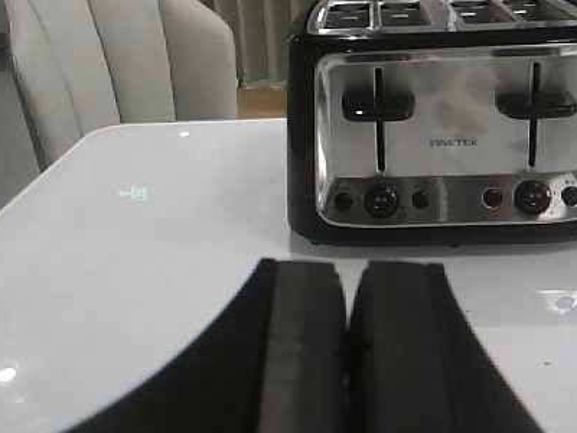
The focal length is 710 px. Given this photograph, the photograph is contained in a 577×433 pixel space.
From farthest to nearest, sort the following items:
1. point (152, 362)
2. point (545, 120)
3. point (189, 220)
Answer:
point (189, 220)
point (545, 120)
point (152, 362)

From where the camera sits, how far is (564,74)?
502 millimetres

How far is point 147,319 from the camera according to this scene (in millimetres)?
510

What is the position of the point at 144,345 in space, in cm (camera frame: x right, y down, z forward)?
(-9.2, 8.3, 48.1)

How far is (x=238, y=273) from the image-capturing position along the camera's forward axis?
0.561 metres

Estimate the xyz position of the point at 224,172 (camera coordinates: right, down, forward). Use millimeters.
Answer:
(-69, -48, 769)

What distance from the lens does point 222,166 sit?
31.06 inches

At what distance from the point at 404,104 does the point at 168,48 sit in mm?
1241

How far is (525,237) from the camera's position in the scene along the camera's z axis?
0.542m

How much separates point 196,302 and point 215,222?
13.9 cm

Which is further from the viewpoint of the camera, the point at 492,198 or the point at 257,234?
the point at 257,234

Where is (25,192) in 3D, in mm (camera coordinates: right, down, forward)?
(-268, -26, 757)

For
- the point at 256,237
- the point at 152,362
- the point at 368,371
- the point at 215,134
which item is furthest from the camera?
the point at 215,134

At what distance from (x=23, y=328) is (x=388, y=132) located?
290 mm

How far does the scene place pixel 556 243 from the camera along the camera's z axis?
56.5 centimetres

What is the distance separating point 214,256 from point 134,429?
1.697 ft

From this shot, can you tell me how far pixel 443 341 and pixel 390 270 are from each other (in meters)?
0.020

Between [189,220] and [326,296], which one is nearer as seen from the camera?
[326,296]

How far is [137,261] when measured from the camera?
59.2 cm

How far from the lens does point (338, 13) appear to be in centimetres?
63.6

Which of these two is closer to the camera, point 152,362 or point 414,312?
point 414,312

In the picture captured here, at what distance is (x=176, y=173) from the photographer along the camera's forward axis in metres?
0.780

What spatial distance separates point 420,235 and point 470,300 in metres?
0.075
